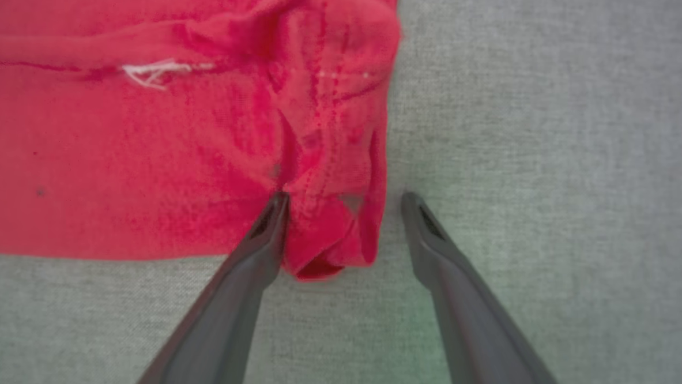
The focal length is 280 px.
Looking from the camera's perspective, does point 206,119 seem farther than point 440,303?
Yes

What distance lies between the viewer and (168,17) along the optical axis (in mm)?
93

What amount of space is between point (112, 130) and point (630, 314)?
0.197 meters

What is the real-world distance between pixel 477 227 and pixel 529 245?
0.020 m

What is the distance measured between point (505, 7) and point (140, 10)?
0.127 meters

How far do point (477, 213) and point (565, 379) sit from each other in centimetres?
7.3

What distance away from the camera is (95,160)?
9.3 cm

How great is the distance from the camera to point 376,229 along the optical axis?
9.6 cm

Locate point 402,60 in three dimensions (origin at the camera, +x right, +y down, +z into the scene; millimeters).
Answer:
(21, -45, 95)

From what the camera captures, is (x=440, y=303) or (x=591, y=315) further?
(x=591, y=315)

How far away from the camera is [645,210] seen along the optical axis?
9.8cm

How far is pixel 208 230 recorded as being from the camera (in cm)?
9.7

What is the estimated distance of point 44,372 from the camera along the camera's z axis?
102 millimetres

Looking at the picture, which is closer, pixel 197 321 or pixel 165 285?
pixel 197 321

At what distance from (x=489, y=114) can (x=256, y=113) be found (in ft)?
0.262

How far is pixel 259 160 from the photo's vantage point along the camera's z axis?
95 mm

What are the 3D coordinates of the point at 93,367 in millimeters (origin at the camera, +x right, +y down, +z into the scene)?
(-91, 65, 101)

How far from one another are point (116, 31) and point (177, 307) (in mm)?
97

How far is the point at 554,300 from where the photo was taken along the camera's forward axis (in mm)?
100

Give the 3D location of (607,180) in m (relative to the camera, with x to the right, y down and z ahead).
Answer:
(0.096, -0.004, 0.098)

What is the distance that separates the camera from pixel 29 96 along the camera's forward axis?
0.301 feet
